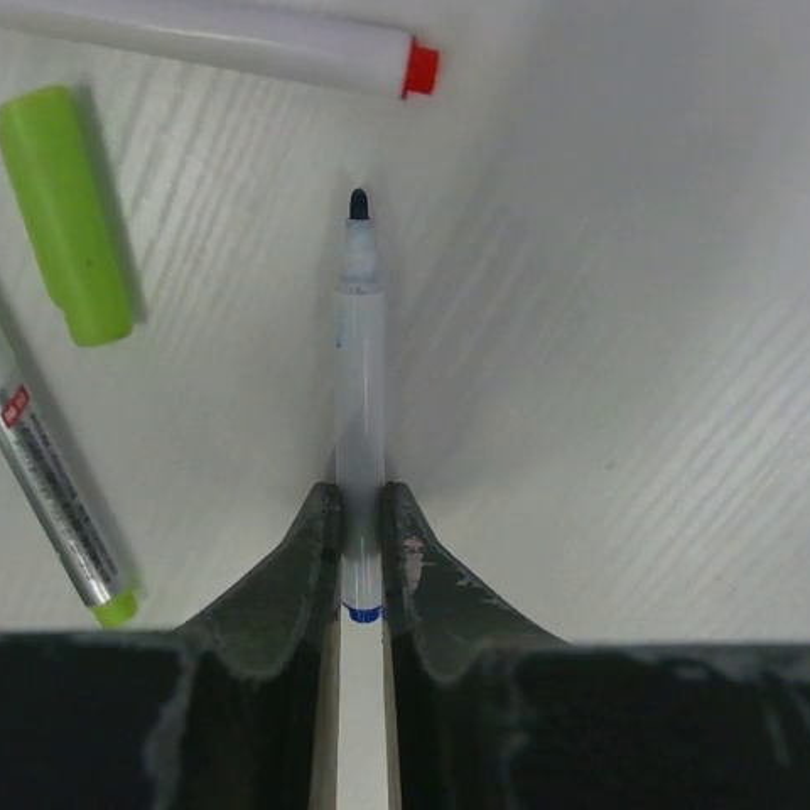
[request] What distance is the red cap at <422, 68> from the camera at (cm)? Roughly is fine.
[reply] I'd estimate 12 cm.
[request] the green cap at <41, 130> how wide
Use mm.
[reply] Something like 13 mm.
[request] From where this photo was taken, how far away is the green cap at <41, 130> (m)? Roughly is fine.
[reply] It's roughly 0.11 m from the lens.
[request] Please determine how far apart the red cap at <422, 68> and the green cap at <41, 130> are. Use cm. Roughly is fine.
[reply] About 6 cm apart.
